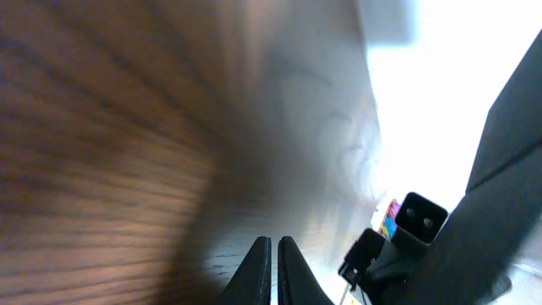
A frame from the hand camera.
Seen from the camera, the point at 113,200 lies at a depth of 10.0cm.
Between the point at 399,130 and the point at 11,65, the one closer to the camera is the point at 11,65.
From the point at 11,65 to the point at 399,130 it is 58.1cm.
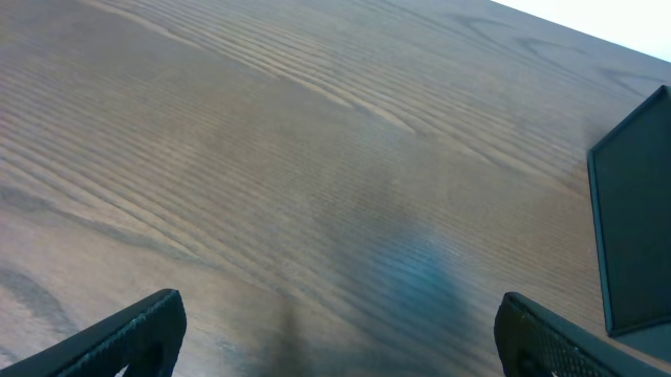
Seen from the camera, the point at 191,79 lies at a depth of 30.0cm.
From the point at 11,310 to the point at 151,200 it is 8.8cm.
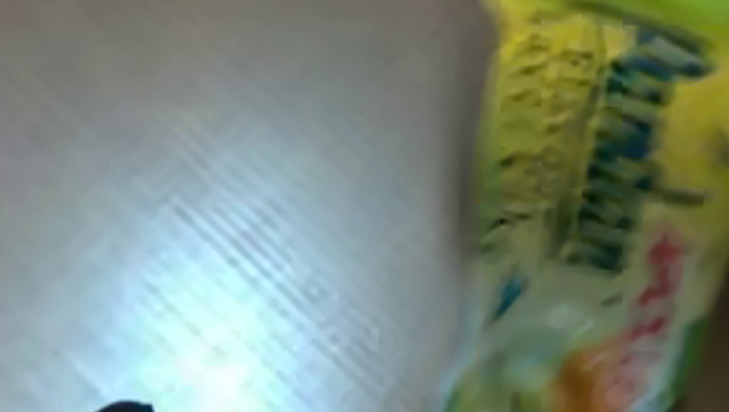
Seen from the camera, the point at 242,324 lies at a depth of 16.9cm.
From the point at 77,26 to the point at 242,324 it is 6.6cm.
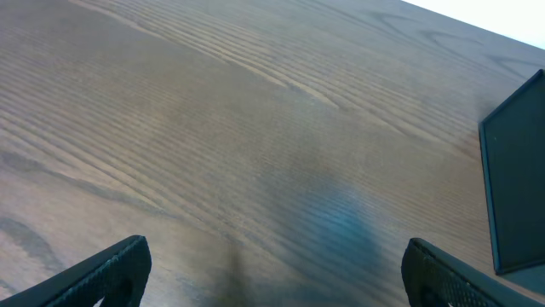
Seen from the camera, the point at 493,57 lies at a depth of 43.4cm.
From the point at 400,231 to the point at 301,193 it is 8.8cm.
